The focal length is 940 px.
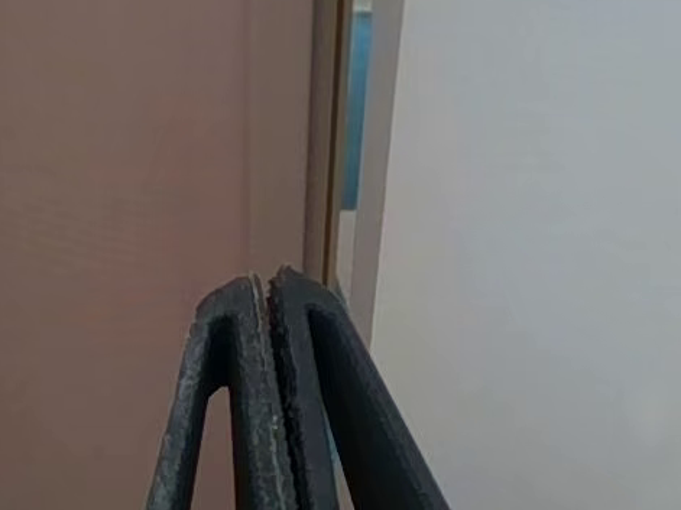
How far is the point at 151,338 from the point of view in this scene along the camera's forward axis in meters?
0.603

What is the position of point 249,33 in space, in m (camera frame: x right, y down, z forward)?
(-0.051, -0.118, 0.517)

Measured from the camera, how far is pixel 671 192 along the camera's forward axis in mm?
518

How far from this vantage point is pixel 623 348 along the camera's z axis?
571 mm

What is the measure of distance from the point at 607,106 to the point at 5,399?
1.329 feet

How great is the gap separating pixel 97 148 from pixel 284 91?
4.32 inches

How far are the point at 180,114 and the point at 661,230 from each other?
265 mm

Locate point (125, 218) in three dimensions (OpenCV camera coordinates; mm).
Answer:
(-130, -22, 556)

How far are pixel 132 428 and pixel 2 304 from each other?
0.135m

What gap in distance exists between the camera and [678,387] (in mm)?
602

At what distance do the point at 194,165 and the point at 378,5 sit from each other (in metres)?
0.169

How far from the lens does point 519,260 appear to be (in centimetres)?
51.5

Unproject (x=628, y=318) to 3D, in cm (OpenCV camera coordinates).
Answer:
(15.7, 3.7, 55.9)

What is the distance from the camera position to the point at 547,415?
586 millimetres

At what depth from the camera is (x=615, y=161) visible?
19.57 inches

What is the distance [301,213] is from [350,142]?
11.8 centimetres

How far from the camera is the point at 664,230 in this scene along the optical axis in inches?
20.86

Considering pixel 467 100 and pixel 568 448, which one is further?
pixel 568 448

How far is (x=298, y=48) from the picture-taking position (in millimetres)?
525
